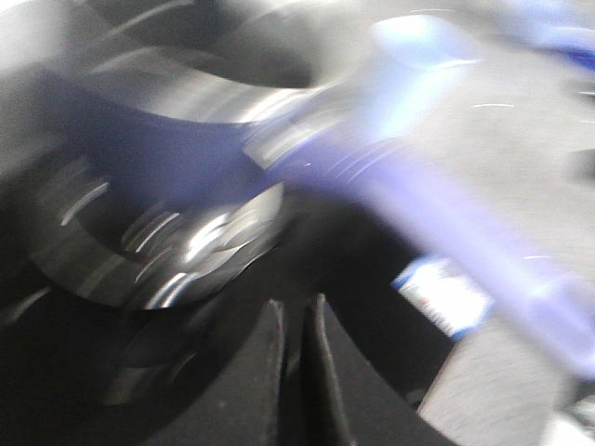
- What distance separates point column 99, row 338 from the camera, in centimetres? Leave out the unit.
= 28.8
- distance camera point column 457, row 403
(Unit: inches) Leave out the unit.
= 13.4
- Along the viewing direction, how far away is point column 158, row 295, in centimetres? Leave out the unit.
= 31.6
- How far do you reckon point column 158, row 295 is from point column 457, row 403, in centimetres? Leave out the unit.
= 23.1
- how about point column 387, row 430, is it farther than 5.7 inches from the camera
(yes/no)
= no
